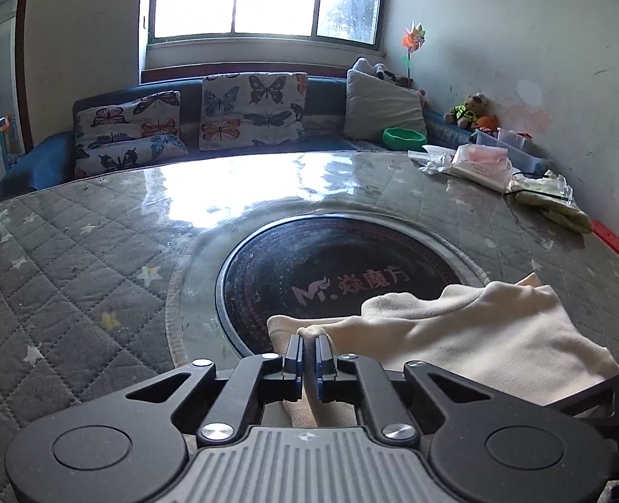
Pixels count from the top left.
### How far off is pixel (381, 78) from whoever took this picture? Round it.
190 cm

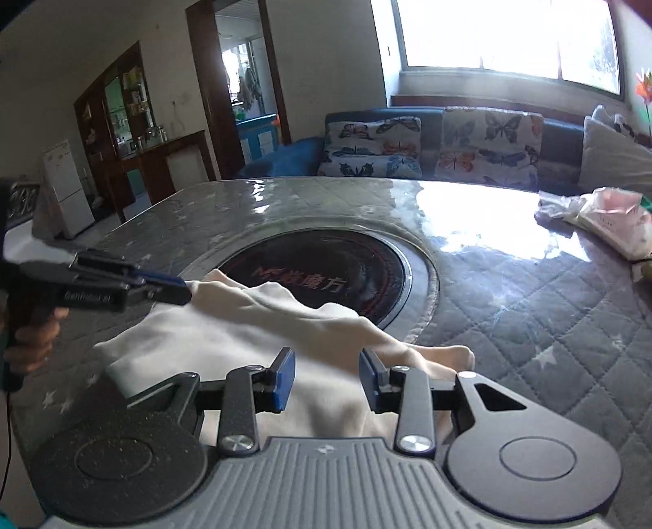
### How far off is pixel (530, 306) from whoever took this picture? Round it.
22 cm

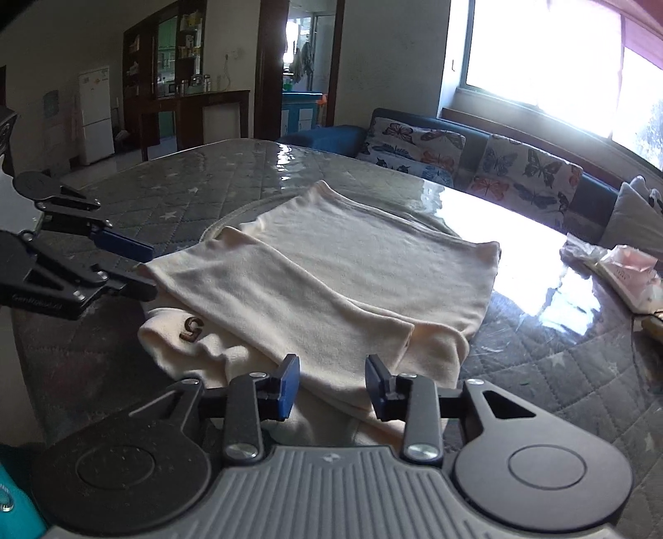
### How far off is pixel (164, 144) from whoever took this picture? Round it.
355 cm

